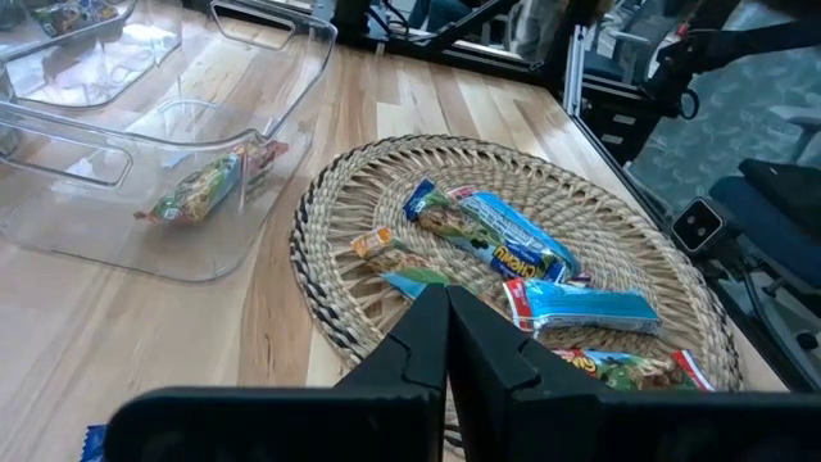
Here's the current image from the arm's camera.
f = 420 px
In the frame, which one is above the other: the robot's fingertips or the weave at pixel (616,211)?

the weave at pixel (616,211)

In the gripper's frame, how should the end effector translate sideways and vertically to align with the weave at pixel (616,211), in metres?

right: 0.183 m, then down: 0.058 m

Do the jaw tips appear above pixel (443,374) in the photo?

yes

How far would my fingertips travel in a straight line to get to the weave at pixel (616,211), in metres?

0.344 m

